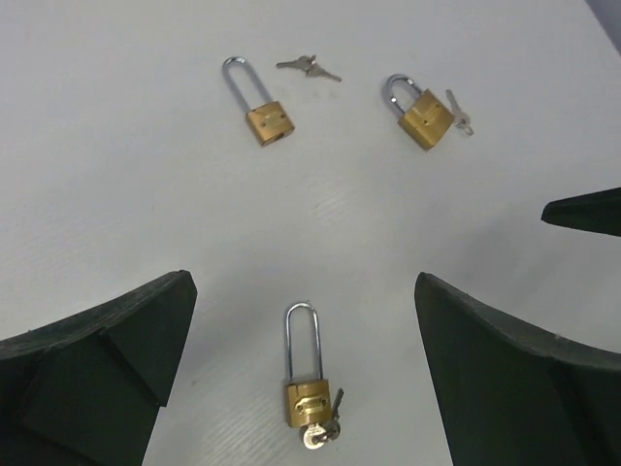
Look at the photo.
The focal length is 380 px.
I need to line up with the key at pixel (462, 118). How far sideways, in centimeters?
right 15.0cm
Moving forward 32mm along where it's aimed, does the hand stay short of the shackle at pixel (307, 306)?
yes
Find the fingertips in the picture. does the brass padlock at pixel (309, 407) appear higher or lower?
lower
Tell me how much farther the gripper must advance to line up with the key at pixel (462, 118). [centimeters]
approximately 25.2cm
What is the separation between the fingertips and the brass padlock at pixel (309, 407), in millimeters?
approximately 137mm
